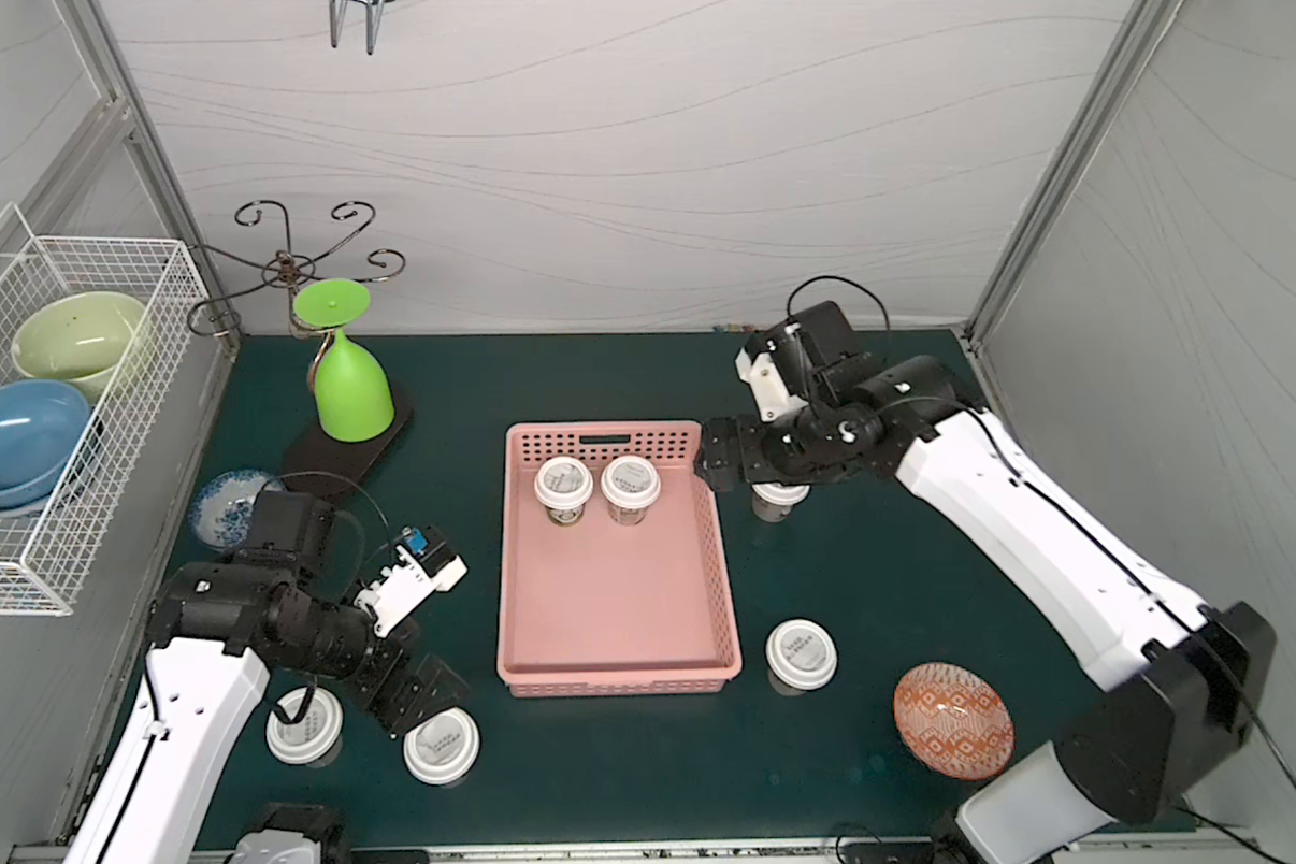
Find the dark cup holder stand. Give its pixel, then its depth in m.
(286, 269), 0.851 m
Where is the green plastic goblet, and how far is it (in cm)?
(353, 397), 85.4 cm
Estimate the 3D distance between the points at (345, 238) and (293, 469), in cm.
34.0
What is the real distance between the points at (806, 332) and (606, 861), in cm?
55.3
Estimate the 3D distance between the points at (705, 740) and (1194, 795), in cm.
53.7
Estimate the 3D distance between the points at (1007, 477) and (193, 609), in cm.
53.2
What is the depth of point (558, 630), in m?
0.914
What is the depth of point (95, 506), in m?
0.639
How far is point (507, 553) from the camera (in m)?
0.898
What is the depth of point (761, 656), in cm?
84.2
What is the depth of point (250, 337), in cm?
126.4
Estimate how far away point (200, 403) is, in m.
1.187
